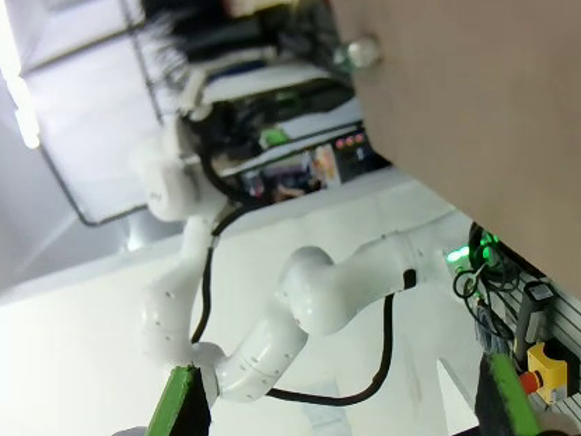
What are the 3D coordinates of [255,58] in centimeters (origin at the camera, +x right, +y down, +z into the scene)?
(-11.7, -51.3, 161.6)

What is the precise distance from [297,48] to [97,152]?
0.997 metres

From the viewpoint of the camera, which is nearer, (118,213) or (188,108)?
(188,108)

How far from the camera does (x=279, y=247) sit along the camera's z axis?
5.449 feet

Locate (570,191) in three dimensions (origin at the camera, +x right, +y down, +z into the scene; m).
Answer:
(0.211, -0.020, 0.352)

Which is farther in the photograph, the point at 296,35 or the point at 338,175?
the point at 338,175

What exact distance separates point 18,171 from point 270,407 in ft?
4.885

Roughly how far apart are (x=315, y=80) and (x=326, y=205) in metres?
0.396

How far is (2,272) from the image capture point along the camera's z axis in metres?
1.975

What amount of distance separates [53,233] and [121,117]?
63.2 centimetres

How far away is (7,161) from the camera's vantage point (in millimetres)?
2097

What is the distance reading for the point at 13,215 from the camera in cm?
213.5

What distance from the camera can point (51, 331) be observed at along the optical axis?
1.747m

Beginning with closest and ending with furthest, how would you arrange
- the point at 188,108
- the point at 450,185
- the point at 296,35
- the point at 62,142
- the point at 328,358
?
the point at 450,185 → the point at 188,108 → the point at 296,35 → the point at 328,358 → the point at 62,142

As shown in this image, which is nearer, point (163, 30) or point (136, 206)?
point (163, 30)

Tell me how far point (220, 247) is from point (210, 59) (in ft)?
2.000

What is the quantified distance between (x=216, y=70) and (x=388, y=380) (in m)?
1.194

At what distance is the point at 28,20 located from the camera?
7.162 ft

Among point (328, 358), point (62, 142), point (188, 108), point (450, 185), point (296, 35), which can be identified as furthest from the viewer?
point (62, 142)

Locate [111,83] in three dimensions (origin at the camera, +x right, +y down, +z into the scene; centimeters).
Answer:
(-73.3, -54.1, 197.8)

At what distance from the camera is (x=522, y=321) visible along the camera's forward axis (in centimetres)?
74.7

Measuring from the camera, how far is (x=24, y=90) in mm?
1973

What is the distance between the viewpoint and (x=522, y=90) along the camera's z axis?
1.249 ft
